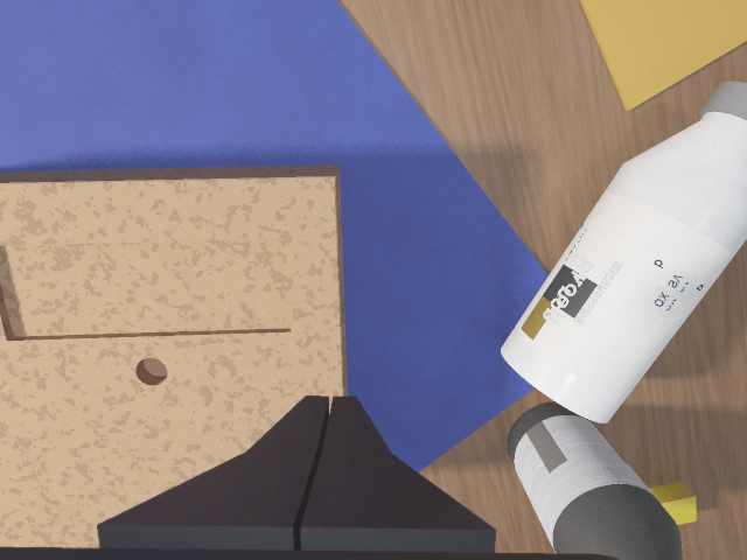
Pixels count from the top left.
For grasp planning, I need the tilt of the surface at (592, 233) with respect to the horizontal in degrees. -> 83 deg
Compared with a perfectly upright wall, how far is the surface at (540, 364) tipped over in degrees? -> 40 deg
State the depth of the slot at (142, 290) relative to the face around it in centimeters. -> 0.4 centimetres
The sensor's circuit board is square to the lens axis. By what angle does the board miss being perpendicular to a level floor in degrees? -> 73 deg
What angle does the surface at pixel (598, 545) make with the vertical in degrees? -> 30 deg
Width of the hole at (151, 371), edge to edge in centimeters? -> 1.3 centimetres
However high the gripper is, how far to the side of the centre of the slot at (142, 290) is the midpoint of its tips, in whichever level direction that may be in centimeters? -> 7.8 centimetres
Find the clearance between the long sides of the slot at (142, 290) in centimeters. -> 3.9 centimetres
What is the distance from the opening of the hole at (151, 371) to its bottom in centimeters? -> 0.8 centimetres
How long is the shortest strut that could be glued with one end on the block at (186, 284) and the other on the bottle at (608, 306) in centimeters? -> 8.0 centimetres
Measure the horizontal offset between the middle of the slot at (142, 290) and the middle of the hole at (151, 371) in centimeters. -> 3.6 centimetres
